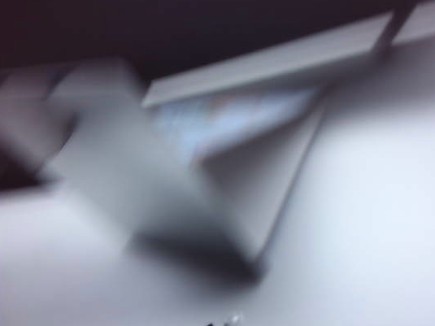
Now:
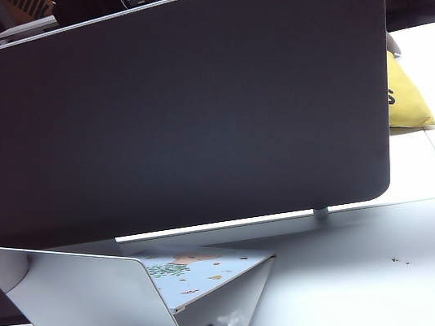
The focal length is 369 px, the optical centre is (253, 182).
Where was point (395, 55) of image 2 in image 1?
out of view
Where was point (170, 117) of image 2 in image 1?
out of view
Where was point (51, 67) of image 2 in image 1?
out of view
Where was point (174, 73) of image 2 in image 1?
out of view
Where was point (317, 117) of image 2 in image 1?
out of view
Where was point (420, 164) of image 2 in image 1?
out of view
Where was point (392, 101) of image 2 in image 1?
out of view
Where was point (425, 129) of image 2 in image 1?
out of view
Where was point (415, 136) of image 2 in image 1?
out of view
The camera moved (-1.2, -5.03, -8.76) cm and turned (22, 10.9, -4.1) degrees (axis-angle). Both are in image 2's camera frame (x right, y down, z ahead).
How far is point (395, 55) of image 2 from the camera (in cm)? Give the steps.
In image 1: out of view, so can't triangulate
Depth ≈ 94.0 cm
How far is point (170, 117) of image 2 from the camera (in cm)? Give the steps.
In image 1: out of view, so can't triangulate
Depth ≈ 46.1 cm
